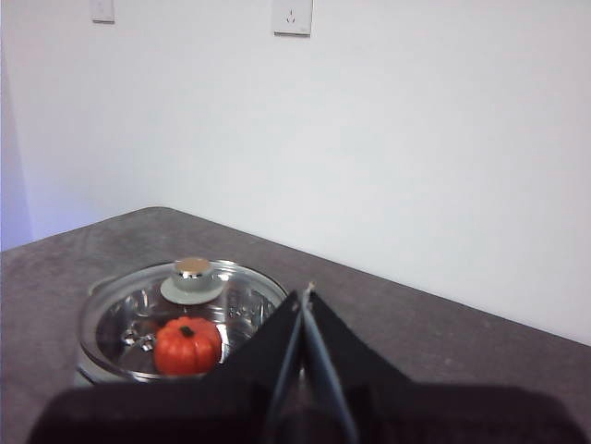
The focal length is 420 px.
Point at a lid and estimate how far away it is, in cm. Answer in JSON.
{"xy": [235, 300], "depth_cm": 56.6}
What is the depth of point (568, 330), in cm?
74.2
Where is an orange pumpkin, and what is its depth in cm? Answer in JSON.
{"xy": [186, 345], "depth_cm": 47.7}
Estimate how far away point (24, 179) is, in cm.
144.4
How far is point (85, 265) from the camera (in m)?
0.814
